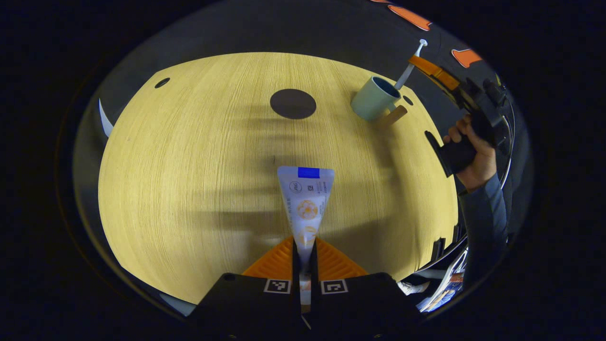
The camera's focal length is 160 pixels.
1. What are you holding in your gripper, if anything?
You are holding a pale, tube-like package with orange markings and a blue patch at one end.
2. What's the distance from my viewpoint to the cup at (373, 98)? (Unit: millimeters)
250 mm
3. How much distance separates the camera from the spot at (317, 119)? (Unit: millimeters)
270 mm
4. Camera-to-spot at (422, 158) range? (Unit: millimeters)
319 mm
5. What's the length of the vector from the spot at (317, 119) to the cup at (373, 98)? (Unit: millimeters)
126 mm
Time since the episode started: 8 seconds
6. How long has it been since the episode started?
8 seconds
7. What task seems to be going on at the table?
Picking up and moving small items
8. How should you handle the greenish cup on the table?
Grip it gently and keep it upright so that it doesn't tip over or spill anything inside.
